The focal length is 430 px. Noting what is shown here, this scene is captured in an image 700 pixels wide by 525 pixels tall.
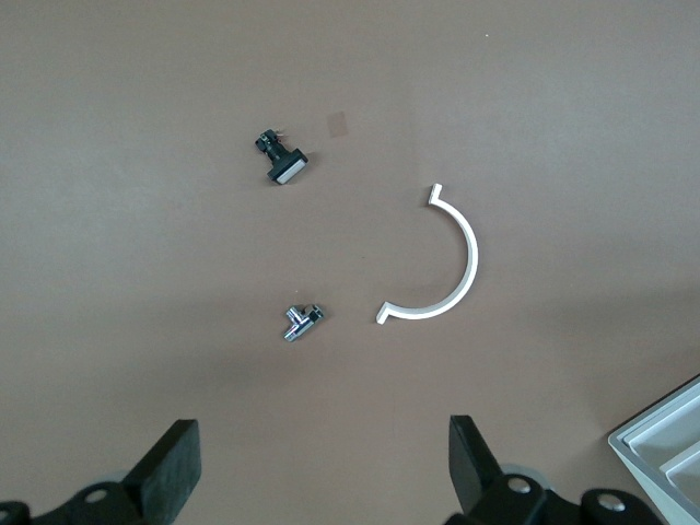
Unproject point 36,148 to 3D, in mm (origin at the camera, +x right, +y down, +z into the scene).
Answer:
(-420, -158, 557)

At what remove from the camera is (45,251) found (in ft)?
1.89

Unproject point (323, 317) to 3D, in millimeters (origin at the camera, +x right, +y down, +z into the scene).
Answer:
(-41, 68, 577)

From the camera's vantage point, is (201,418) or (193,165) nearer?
(193,165)

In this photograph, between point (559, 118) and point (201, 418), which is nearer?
point (559, 118)

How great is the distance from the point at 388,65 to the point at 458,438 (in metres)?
0.50

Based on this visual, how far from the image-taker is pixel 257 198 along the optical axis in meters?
0.56

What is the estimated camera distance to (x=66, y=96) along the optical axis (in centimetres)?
54.7

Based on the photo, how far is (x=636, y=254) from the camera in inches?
21.76

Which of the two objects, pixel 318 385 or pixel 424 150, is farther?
pixel 318 385

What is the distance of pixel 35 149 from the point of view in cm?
55.7

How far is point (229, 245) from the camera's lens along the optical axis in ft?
1.86

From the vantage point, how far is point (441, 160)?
1.786 feet

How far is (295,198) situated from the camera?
21.91 inches

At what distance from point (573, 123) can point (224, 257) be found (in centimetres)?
48.5

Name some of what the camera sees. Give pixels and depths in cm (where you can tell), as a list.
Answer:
- white plastic drawer cabinet (662, 448): 56.0 cm
- small shiny metal fitting (300, 322): 56.5 cm
- brown counter (131, 88): 54.3 cm
- white curved plastic half-ring (474, 258)

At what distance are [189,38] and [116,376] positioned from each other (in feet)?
1.54

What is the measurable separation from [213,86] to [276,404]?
0.43 m
